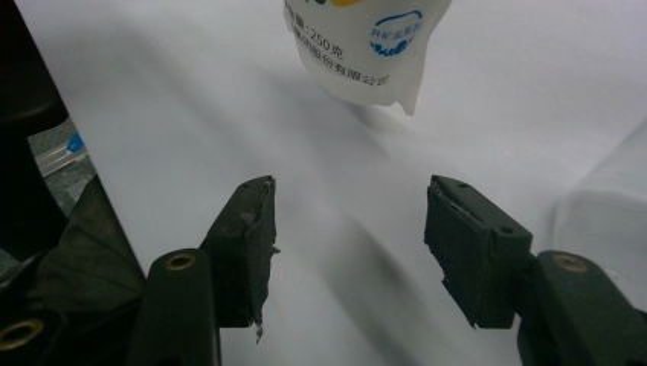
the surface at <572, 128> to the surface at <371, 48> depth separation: 1.9 inches
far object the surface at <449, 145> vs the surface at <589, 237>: The surface at <449, 145>
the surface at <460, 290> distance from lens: 3.1 inches
